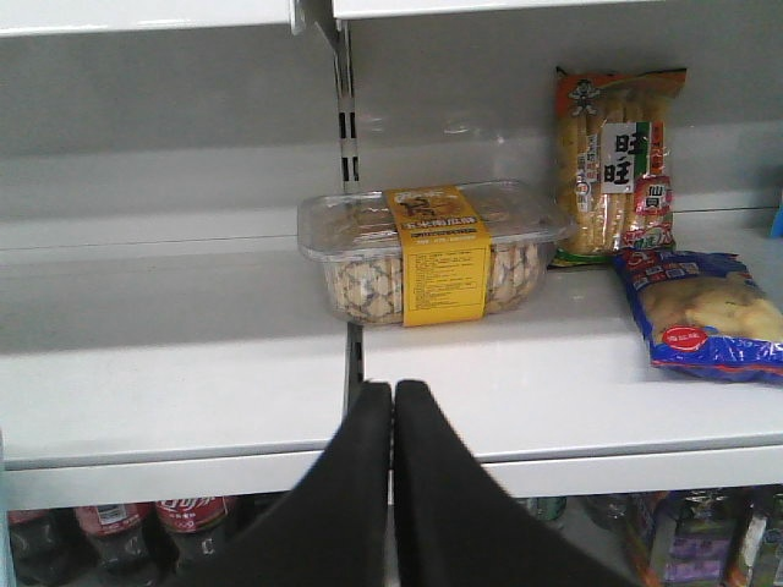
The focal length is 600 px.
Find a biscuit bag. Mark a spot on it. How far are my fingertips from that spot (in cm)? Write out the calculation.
Where the fingertips would meet: pixel (390, 423), depth ≈ 12.0 cm
Biscuit bag: pixel (613, 177), depth ≈ 62.0 cm
Forward = object depth - fingertip depth = 62.0 - 12.0 = 50.0 cm
Right of the fingertips ≈ 22.8 cm
Down from the fingertips ≈ -12.7 cm
Straight-line distance = √(forward² + right² + down²) = √(50.0² + 22.8² + (-12.7)²) = 56.4 cm
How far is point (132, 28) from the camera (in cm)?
28.4
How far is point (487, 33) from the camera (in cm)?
62.7
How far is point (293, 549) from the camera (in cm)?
6.4
